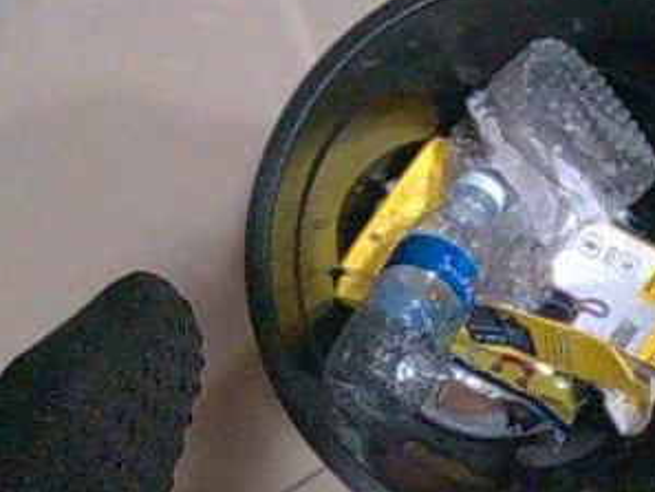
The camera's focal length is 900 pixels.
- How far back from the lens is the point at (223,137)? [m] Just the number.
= 0.659
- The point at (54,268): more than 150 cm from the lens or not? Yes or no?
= no
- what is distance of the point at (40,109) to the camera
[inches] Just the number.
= 27.0
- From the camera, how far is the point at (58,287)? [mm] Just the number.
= 665
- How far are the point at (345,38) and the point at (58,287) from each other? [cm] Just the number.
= 33.7
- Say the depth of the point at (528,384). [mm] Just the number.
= 518
